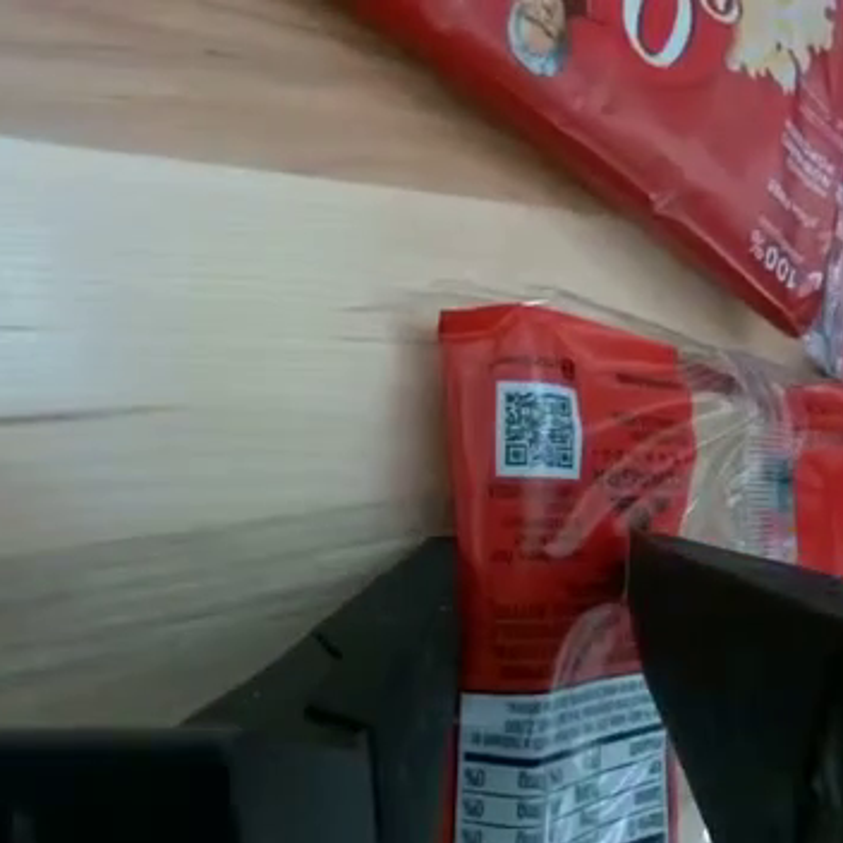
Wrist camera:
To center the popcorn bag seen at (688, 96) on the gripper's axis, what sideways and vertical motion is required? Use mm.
You'd move 26 millimeters to the right and 65 millimeters up.
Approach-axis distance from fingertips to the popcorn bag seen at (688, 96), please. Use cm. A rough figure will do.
4 centimeters along the approach axis.
